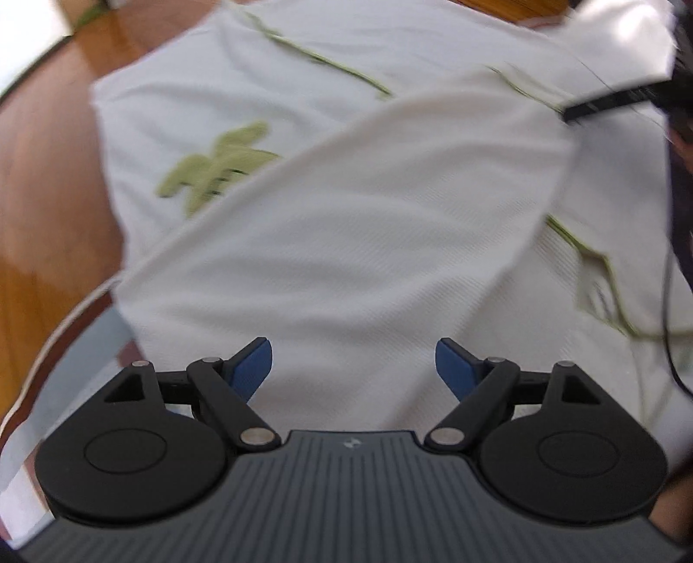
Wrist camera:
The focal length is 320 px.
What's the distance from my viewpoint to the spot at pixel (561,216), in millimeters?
223
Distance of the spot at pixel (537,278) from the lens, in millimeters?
203
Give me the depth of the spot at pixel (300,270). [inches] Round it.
8
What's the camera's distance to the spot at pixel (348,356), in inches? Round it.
7
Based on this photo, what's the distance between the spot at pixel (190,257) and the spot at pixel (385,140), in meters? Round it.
0.17
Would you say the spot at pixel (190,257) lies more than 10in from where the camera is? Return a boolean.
False
